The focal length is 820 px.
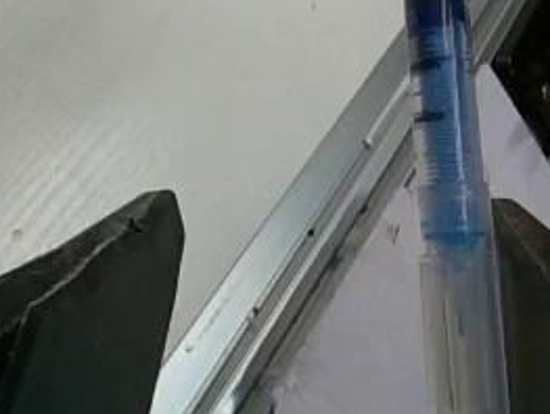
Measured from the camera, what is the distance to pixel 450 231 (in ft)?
0.381

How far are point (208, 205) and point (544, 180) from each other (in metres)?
0.216

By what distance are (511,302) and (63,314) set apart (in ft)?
0.167

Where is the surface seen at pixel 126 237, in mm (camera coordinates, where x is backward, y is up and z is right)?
(-123, -4, -21)

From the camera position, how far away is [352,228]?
0.358 metres

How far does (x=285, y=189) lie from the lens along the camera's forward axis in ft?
1.093

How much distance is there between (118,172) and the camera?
11.37 inches

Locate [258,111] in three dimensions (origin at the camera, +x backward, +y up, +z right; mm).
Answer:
(-326, 38, -6)

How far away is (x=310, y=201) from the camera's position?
1.130ft

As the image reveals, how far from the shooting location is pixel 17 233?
0.268m

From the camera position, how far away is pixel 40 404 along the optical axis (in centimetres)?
7.9

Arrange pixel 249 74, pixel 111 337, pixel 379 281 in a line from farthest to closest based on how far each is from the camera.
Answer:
pixel 379 281
pixel 249 74
pixel 111 337

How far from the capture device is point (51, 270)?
0.109 meters

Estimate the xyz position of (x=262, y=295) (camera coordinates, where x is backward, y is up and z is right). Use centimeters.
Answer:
(-32.7, -3.4, -0.4)

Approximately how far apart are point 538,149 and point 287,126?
0.173m

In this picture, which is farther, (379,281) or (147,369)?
(379,281)

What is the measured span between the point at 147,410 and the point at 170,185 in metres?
0.190

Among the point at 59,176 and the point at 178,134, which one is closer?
the point at 59,176

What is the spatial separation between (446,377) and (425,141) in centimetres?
3.4

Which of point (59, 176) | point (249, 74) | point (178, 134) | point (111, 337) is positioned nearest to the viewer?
point (111, 337)

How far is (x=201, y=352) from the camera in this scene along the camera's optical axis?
1.013 ft

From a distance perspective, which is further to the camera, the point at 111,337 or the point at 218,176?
the point at 218,176
